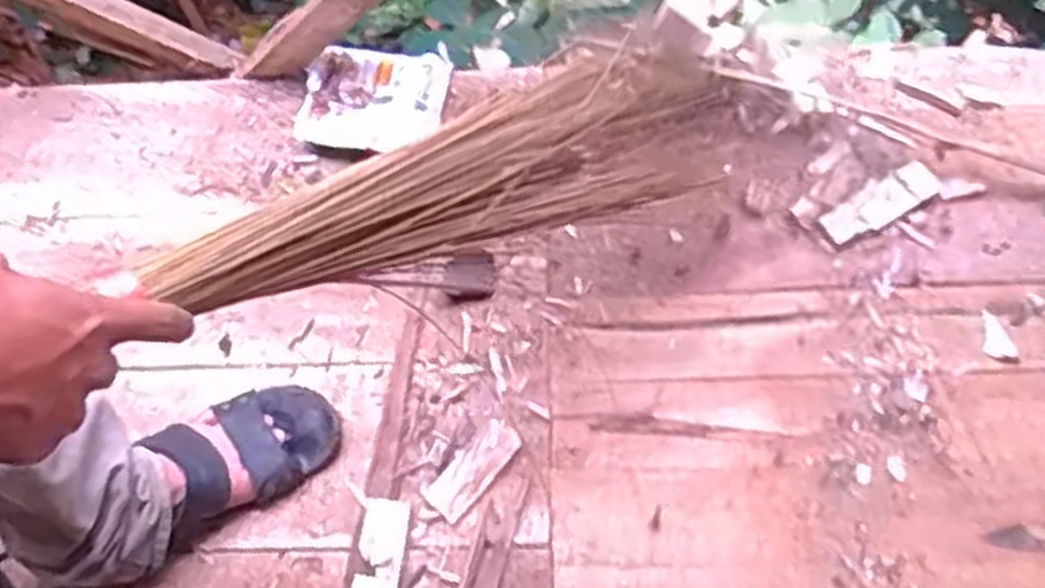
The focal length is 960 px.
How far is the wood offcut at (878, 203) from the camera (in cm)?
103.8
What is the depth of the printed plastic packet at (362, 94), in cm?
110.2
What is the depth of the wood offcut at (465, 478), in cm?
92.3
